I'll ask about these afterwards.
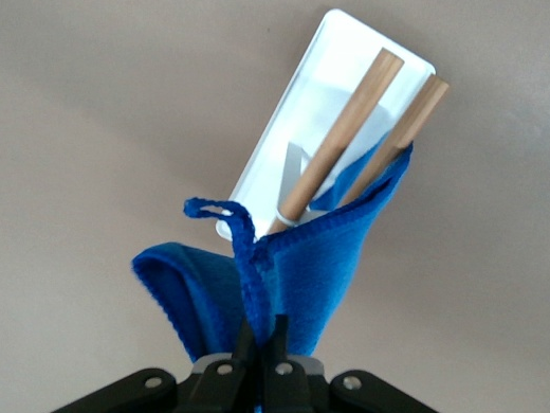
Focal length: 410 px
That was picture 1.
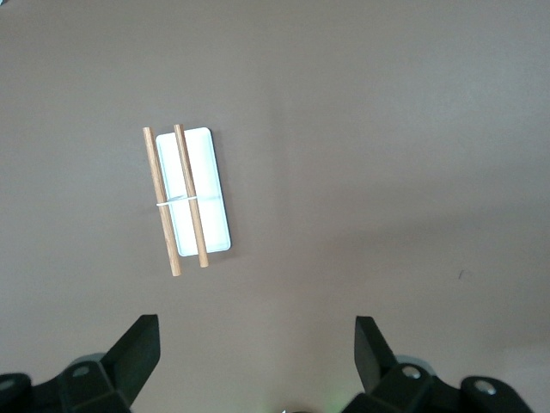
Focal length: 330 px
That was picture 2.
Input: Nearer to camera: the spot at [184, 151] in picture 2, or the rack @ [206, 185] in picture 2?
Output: the spot at [184, 151] in picture 2
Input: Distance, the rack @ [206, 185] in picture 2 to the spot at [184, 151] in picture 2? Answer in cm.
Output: approx. 11.5 centimetres
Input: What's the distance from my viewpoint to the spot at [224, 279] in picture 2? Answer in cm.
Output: approx. 68.0 centimetres
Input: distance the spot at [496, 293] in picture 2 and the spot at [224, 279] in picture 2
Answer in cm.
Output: approx. 55.6 centimetres
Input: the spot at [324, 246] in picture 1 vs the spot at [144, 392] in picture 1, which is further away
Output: the spot at [324, 246] in picture 1
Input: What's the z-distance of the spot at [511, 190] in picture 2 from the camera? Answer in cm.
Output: approx. 64.6 centimetres
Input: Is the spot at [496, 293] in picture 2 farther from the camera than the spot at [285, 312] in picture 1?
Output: yes
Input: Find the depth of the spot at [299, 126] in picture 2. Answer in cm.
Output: approx. 64.0 centimetres
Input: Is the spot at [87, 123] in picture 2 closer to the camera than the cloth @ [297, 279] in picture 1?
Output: no
